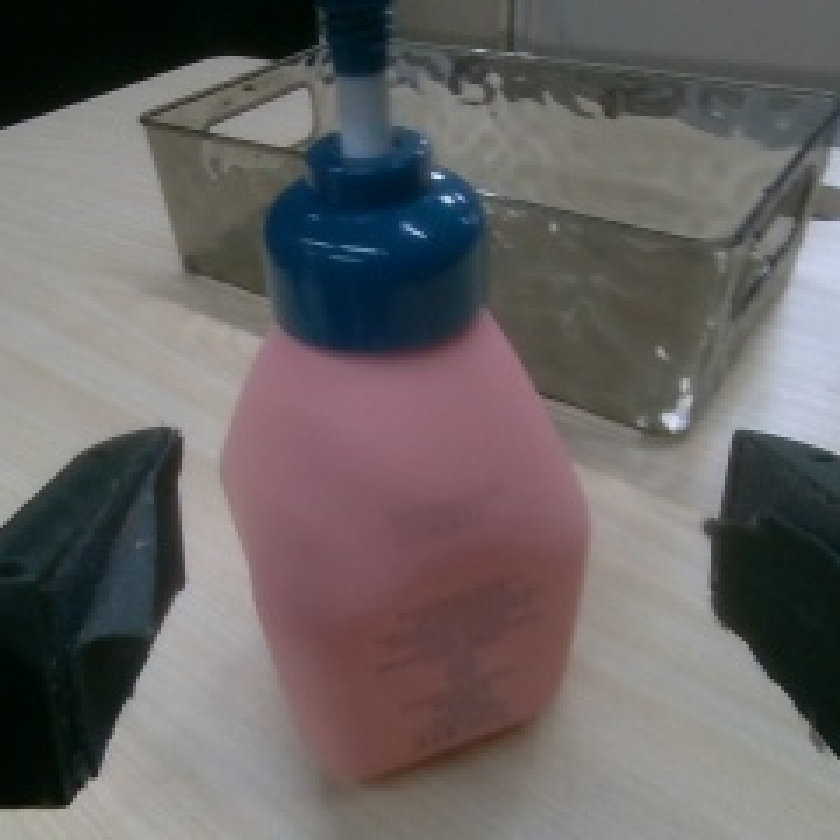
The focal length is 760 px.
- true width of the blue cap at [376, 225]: 3.5 cm
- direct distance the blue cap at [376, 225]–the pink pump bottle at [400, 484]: 4.3 cm
